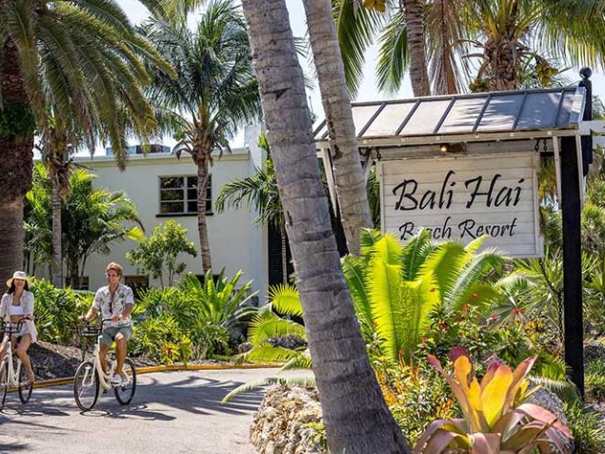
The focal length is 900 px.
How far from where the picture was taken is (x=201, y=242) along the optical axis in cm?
3266

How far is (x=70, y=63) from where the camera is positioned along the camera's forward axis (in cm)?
1762

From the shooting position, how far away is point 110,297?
1158 centimetres

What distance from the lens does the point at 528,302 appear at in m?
12.9

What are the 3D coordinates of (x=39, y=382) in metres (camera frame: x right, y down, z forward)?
(-4.33, 2.57, 14.80)

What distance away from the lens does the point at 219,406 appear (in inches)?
489

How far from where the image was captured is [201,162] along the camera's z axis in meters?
33.0

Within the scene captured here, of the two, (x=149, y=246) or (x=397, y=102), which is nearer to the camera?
(x=397, y=102)

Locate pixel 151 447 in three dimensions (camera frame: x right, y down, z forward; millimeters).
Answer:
(-1490, 2170, 8857)

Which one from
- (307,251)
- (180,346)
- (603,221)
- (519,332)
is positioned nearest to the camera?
(307,251)

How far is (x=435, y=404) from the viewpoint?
753cm

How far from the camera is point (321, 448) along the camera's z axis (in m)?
7.44

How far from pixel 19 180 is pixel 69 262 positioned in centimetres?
1710

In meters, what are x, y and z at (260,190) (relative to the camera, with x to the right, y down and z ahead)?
(-1.49, -1.31, 32.10)

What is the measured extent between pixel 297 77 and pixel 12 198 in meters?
13.2

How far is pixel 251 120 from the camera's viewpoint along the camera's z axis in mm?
32940

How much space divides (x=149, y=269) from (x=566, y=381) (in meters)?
25.7

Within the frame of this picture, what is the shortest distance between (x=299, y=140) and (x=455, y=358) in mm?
2093

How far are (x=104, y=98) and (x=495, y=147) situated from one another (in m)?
10.00

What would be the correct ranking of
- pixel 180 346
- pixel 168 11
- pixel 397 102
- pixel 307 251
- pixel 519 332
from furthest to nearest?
pixel 180 346, pixel 168 11, pixel 397 102, pixel 519 332, pixel 307 251

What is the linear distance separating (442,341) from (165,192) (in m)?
28.7

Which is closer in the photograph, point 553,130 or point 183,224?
point 553,130

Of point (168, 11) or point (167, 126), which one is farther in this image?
point (167, 126)
